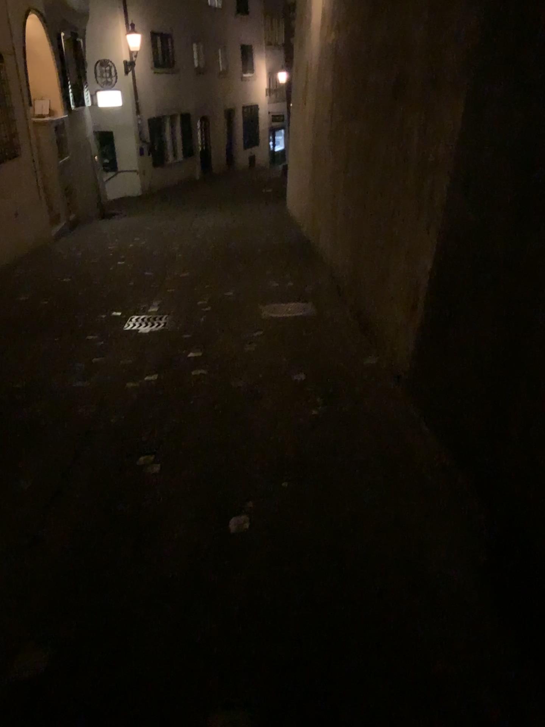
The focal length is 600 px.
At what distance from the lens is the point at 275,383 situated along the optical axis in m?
3.72

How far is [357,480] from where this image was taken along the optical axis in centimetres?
258

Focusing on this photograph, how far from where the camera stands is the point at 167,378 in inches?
155

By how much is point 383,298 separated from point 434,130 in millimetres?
1335

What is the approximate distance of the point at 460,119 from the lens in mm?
2359

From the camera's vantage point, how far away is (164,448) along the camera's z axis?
117 inches

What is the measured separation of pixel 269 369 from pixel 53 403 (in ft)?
4.46

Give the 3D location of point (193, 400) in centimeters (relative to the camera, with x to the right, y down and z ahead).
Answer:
(-46, 26, 355)

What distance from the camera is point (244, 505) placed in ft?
8.01

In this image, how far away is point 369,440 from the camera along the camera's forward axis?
9.58 ft

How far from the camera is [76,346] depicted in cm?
460

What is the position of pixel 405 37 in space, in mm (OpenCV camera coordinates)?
(734, -1738, 3279)

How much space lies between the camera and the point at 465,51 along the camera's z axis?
233 centimetres

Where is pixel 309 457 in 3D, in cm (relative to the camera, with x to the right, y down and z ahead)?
(18, 47, 280)
